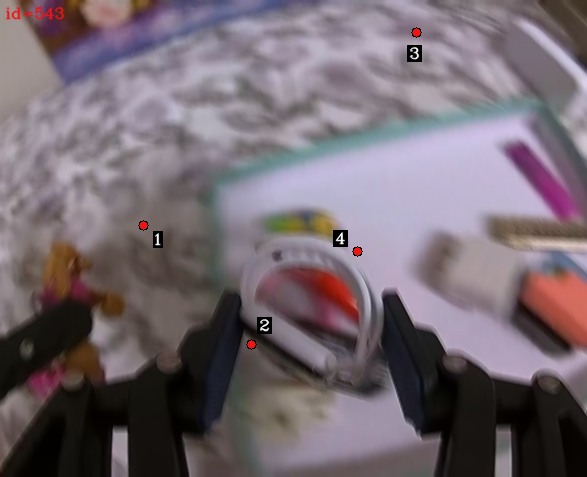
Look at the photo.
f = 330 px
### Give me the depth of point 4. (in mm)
approximately 226 mm

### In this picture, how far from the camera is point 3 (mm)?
approximately 303 mm

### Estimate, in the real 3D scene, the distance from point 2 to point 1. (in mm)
approximately 146 mm

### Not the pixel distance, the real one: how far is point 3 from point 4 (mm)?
approximately 268 mm

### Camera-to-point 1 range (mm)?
approximately 277 mm

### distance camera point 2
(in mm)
approximately 218 mm

